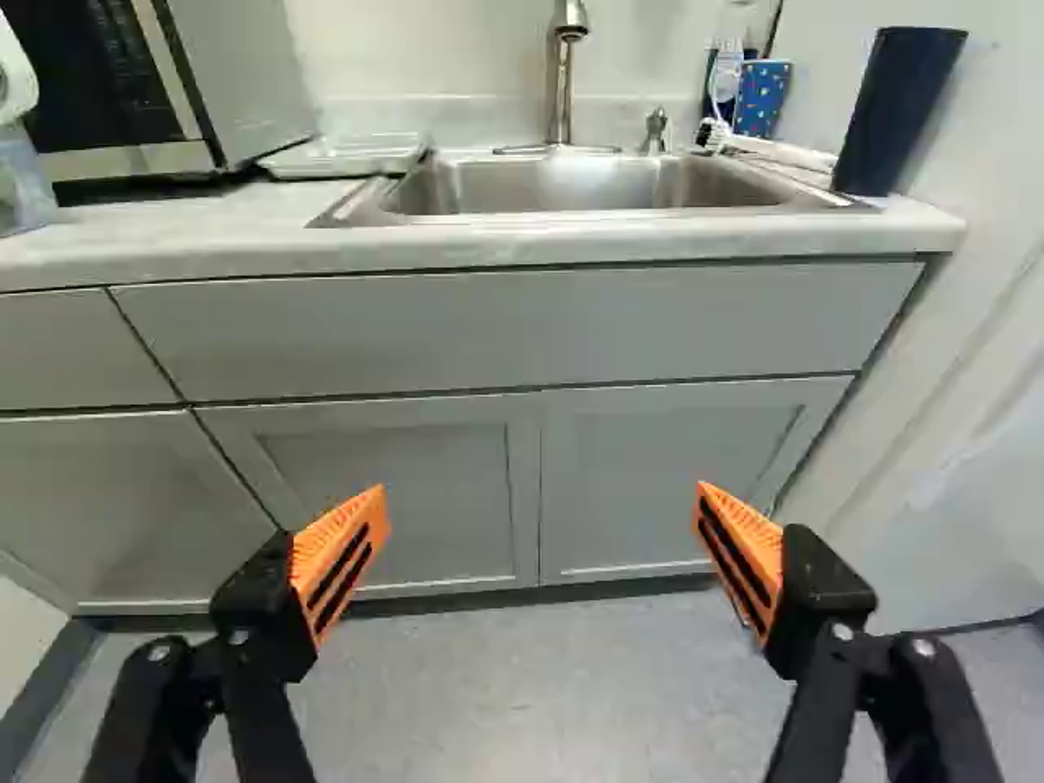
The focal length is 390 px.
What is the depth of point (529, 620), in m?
0.851
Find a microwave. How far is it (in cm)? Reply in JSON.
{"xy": [168, 88], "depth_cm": 42.9}
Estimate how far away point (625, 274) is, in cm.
42.5
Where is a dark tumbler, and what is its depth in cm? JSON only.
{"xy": [911, 57], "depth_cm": 38.8}
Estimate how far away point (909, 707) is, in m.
0.094
